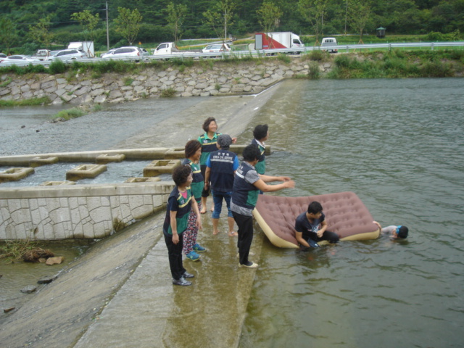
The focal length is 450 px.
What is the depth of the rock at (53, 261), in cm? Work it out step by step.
Opposite edges: (45, 262), (63, 259)
Physical size ≈ 36.5 cm
Apparent size = sqrt((63 - 45)^2 + (262 - 259)^2) = 18 px
Depth = focal length * physical size / apparent size = 450 * 36.5 / 18 = 912.5 cm
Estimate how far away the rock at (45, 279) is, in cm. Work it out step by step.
Opposite edges: (37, 281), (55, 279)
Physical size ≈ 32.1 cm
Apparent size = sqrt((55 - 37)^2 + (281 - 279)^2) = 18 px
Depth = focal length * physical size / apparent size = 450 * 32.1 / 18 = 802.5 cm
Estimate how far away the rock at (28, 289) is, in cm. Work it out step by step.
Opposite edges: (20, 291), (37, 286)
Physical size ≈ 30.1 cm
Apparent size = sqrt((37 - 20)^2 + (291 - 286)^2) = 18 px
Depth = focal length * physical size / apparent size = 450 * 30.1 / 18 = 752.5 cm
